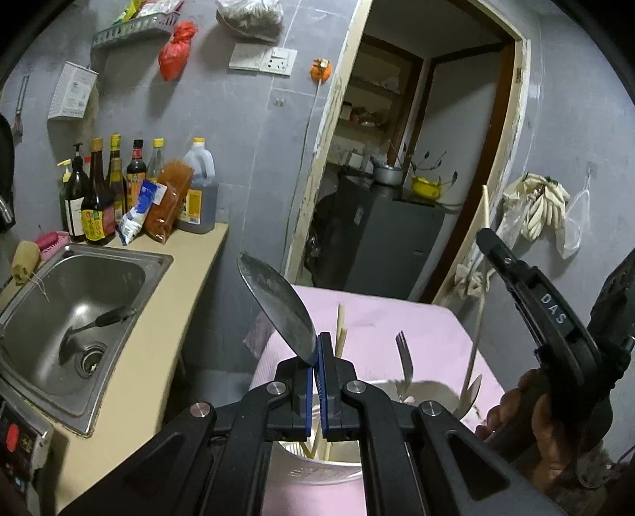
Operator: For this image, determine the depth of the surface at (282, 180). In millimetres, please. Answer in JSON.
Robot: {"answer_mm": 658}
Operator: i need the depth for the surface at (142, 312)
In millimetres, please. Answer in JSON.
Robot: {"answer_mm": 333}
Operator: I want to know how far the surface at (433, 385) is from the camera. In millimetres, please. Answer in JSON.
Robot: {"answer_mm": 213}
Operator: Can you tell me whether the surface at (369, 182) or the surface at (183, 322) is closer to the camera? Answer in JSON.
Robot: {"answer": "surface at (183, 322)"}
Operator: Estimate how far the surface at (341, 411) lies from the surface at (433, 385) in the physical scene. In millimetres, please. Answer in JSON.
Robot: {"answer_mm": 193}
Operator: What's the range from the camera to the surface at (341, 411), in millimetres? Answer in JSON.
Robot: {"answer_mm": 72}
